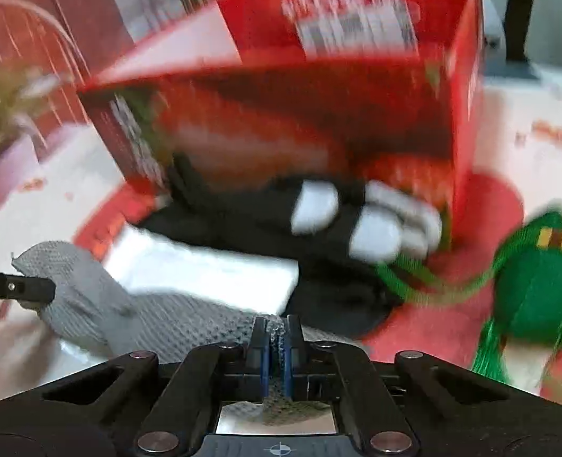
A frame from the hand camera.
**Question:** i need the depth for the spot at 11,318
Answer in cm. Reply in plain English.
**Answer:** From where the picture was taken, the spot at 11,318 is about 30.8 centimeters away.

**Question:** How far is the spot at 519,346 from where the picture was taken in cm? Reply in plain English.
**Answer:** The depth of the spot at 519,346 is 17.6 centimeters.

**Question:** Of the two, the spot at 542,260 and the spot at 247,233, which is closest to the camera? Reply in plain English.
**Answer:** In this photo, of the spot at 542,260 and the spot at 247,233, the one closer to the camera is the spot at 542,260.

**Question:** Looking at this photo, what's the depth of the spot at 410,323 in cm? Reply in plain English.
**Answer:** The photo places the spot at 410,323 at a depth of 20.9 centimeters.

**Question:** Determine whether the spot at 417,219 is positioned at a distance of less than 40 centimeters from the camera. Reply YES or NO.
**Answer:** YES

**Question:** The spot at 354,203 — depth in cm? Reply in plain English.
**Answer:** In camera coordinates, the spot at 354,203 has a depth of 21.0 centimeters.

